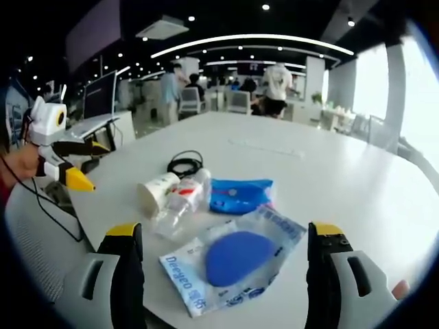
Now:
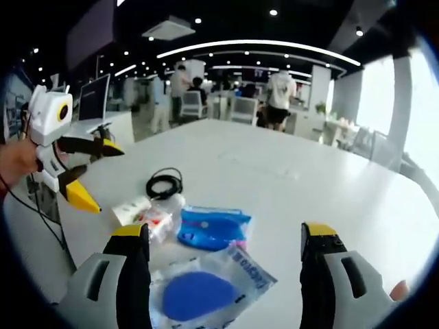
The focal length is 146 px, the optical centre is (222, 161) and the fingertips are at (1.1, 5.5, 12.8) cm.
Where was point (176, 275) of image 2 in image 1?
[215, 238]
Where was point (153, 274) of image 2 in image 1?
[192, 242]
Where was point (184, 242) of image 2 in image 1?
[215, 209]
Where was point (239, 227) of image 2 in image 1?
[263, 191]
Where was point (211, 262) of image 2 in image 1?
[246, 222]
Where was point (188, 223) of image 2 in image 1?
[218, 192]
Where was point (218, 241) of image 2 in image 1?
[248, 204]
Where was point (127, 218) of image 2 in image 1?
[160, 191]
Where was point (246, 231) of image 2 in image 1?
[270, 194]
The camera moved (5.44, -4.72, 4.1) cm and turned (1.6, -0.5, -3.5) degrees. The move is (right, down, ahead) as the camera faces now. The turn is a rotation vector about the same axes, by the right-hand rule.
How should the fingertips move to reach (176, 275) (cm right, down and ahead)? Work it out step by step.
Match in image 1: (215, 238)
Lens distortion: too large to triangulate
Estimated depth: about 16.7 cm
Right of the camera: about -7.1 cm
Down from the camera: about 17.7 cm
From the fingertips = (right, down, depth) - fingertips = (-7.1, 17.7, 16.7) - (1.1, 5.5, 12.8) = (-8.2, 12.2, 3.9) cm
Between the fingers? no
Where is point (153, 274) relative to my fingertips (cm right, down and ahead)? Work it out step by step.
Match in image 1: (192, 242)
Lens distortion: too large to triangulate
Estimated depth: about 15.6 cm
Right of the camera: about -10.6 cm
Down from the camera: about 17.5 cm
From the fingertips = (right, down, depth) - fingertips = (-10.6, 17.5, 15.6) - (1.1, 5.5, 12.8) = (-11.7, 12.0, 2.8) cm
Between the fingers? no
